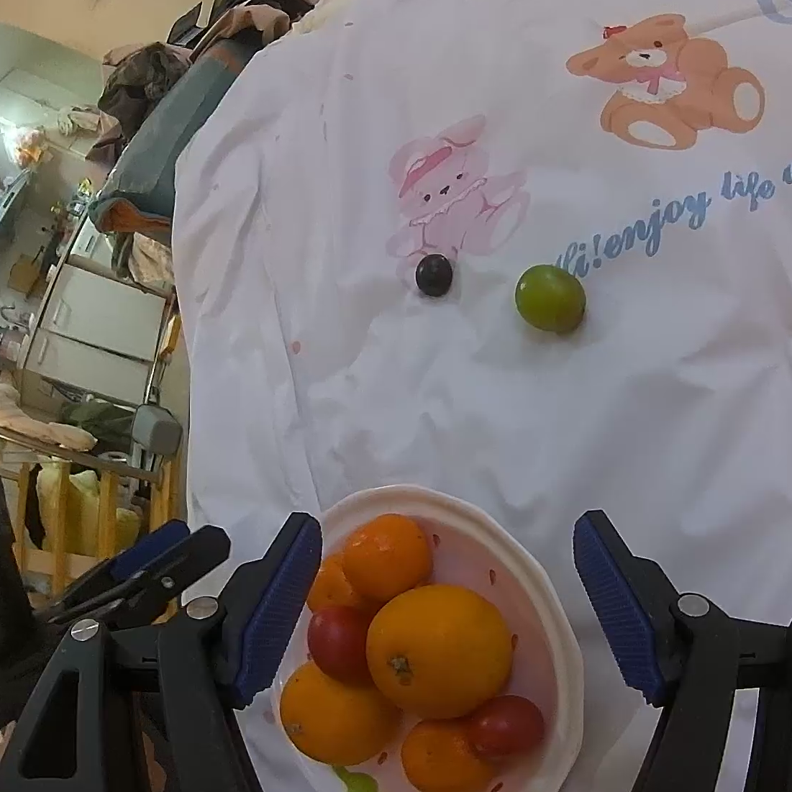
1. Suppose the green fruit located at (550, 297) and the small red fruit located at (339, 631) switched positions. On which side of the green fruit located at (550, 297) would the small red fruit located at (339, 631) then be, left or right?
right
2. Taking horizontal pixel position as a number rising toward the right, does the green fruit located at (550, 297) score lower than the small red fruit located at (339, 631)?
no
